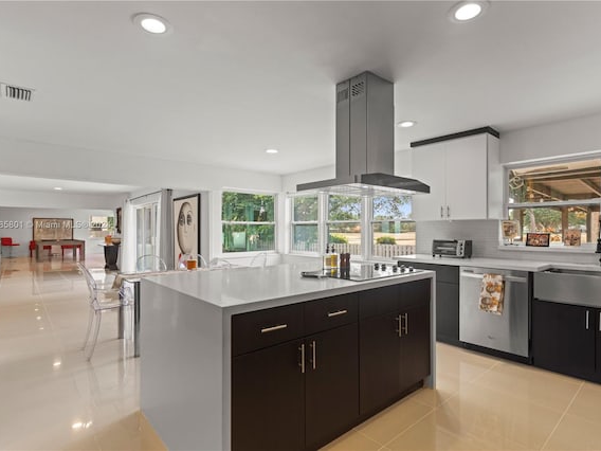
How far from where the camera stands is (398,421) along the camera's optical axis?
7.72ft

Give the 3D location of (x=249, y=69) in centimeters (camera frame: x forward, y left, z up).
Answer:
(252, 36, 111)

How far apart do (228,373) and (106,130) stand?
3.49 metres

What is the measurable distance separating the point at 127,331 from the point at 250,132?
2917 millimetres

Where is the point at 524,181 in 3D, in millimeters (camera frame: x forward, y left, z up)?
(4015, -2610, 511)

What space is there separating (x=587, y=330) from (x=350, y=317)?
89.1 inches

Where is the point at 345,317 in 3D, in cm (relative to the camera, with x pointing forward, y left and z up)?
(217, -28, -56)

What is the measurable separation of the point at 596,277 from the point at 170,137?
454 centimetres

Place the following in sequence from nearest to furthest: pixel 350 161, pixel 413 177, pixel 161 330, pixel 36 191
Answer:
pixel 161 330
pixel 350 161
pixel 413 177
pixel 36 191

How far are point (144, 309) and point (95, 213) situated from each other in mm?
14870

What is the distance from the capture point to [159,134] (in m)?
4.24

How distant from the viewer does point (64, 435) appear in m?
2.28

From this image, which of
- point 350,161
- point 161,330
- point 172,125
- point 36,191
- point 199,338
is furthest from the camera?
point 36,191

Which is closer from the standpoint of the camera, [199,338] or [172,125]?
[199,338]

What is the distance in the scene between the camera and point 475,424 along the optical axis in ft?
7.58

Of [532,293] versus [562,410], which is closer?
[562,410]

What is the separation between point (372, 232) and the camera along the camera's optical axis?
5532 millimetres

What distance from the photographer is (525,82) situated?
8.66ft

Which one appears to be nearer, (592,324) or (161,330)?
(161,330)

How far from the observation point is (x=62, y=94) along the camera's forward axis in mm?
3003

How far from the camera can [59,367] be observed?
3.33 metres

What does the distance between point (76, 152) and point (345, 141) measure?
12.8ft

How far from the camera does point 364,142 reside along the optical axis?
8.76ft
